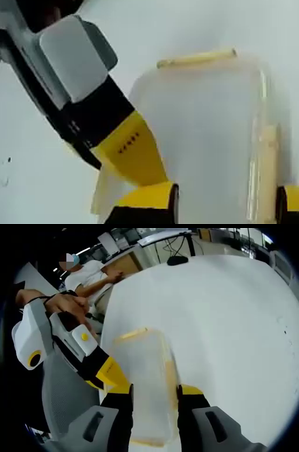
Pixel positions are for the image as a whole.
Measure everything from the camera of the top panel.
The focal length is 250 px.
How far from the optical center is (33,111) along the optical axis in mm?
465

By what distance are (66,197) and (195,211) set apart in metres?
0.180

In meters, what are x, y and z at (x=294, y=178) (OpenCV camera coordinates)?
(0.103, 0.053, 0.156)

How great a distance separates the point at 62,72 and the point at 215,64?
0.639ft

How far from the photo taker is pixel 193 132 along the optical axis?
0.231 m

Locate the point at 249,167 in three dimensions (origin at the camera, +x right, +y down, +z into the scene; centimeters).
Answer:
(7.7, 4.6, 18.4)

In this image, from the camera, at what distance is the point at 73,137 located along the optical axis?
0.174 meters

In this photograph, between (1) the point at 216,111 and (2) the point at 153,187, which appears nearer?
(2) the point at 153,187

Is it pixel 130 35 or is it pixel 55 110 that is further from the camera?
pixel 130 35

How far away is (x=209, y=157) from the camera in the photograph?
0.208 m

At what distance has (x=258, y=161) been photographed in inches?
6.99

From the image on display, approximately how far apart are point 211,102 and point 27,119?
393 mm

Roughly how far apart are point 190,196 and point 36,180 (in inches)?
10.38

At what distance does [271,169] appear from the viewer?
16.2 cm

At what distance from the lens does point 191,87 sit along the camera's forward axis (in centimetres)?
25.6

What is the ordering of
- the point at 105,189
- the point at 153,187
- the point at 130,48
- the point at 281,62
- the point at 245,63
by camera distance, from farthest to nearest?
the point at 130,48 → the point at 105,189 → the point at 245,63 → the point at 281,62 → the point at 153,187

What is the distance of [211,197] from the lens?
191 mm
